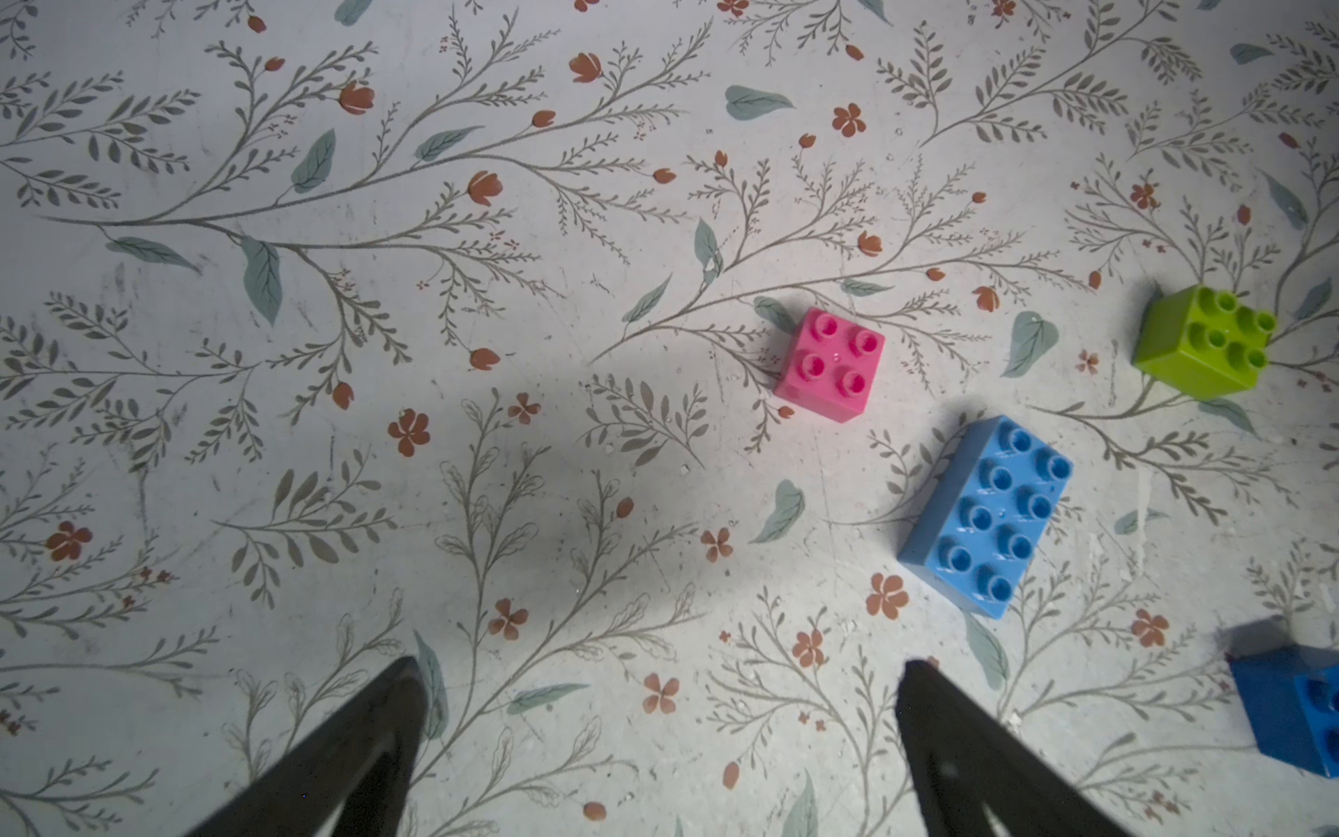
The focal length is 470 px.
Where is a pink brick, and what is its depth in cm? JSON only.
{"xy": [834, 353], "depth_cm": 18.0}
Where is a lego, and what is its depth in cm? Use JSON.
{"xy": [1206, 338], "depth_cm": 18.2}
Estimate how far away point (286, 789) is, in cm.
6.3
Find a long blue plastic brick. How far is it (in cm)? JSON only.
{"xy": [983, 521], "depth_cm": 16.9}
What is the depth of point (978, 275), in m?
0.210
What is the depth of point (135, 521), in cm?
17.8
